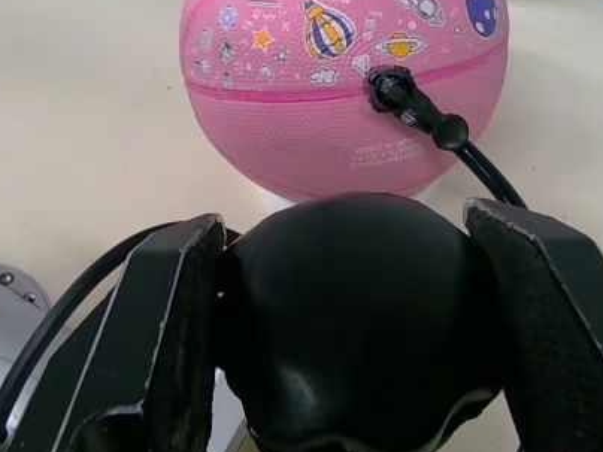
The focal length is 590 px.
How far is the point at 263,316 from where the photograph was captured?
3.16 inches

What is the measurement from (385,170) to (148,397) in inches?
9.45

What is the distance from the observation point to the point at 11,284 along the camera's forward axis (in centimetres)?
22.5

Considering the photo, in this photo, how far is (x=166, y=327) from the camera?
0.214 ft

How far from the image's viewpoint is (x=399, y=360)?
0.075m

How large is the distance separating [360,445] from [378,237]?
30mm

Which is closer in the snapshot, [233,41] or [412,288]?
[412,288]

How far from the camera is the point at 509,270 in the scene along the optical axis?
0.082m

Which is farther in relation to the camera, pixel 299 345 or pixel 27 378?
pixel 27 378

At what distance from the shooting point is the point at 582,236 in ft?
0.249

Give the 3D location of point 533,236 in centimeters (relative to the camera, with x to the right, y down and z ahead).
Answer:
(3.0, 0.1, 7.6)

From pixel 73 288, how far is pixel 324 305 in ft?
0.469

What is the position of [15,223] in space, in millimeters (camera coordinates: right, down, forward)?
(-184, -2, 367)

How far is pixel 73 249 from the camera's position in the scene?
13.61 inches

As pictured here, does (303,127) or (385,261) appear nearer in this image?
(385,261)

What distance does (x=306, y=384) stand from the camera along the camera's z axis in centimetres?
7.4

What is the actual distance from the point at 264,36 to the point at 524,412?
8.52 inches
